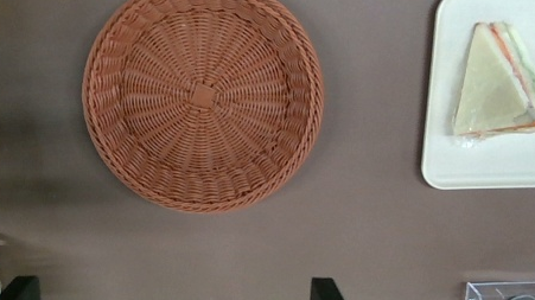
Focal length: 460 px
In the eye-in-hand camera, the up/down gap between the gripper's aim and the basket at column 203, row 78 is 55 millimeters up.
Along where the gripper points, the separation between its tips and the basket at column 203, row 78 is 446 millimeters.
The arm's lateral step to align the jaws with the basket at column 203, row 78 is 2 millimeters right.
